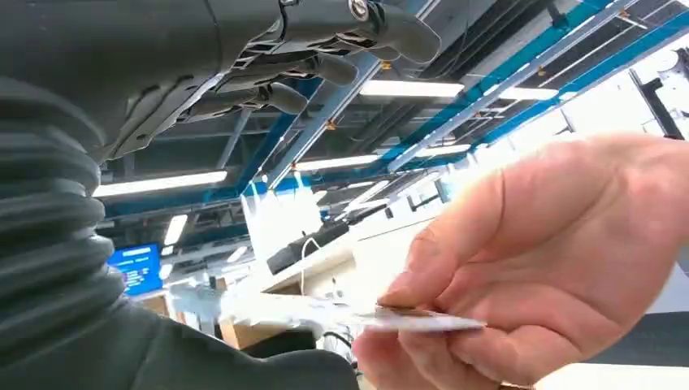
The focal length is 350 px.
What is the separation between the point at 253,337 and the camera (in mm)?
931

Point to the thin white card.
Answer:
(407,318)

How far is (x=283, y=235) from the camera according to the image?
425.4cm

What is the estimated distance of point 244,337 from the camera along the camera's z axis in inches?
36.37
